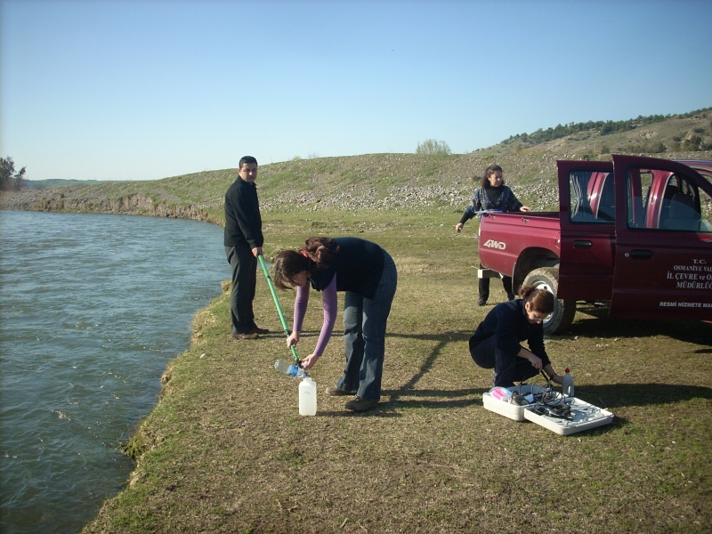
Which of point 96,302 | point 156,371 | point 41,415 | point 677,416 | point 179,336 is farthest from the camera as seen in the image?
point 96,302

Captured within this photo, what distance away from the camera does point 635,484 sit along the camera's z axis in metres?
3.77

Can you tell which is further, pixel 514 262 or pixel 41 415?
pixel 514 262

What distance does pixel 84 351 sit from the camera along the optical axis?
26.4ft

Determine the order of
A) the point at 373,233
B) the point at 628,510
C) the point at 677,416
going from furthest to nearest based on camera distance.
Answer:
the point at 373,233 > the point at 677,416 > the point at 628,510

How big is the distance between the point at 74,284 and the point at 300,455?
10.9 metres

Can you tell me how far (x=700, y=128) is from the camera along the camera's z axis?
153ft

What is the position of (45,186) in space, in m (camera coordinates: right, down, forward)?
(-29.80, -7.74, 57.91)

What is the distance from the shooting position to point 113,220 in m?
35.3

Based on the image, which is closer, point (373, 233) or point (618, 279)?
point (618, 279)

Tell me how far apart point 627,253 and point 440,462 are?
3.39 metres

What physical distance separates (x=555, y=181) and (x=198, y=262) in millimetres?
17329

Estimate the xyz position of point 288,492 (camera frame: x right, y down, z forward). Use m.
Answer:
(-0.42, 1.40, 3.75)

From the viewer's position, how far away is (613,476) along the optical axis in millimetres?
3867

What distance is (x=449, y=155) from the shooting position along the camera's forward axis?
38406mm

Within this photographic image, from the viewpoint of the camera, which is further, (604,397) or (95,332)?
(95,332)

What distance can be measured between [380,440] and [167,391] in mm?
2599

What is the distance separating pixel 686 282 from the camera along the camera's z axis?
6.15 meters

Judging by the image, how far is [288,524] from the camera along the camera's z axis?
135 inches

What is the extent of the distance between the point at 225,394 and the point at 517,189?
77.5 ft

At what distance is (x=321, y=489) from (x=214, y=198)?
36987 mm

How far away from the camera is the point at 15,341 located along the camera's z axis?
8.59m

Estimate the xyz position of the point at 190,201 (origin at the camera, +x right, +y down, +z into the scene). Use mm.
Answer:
(-10830, -4291, 39531)
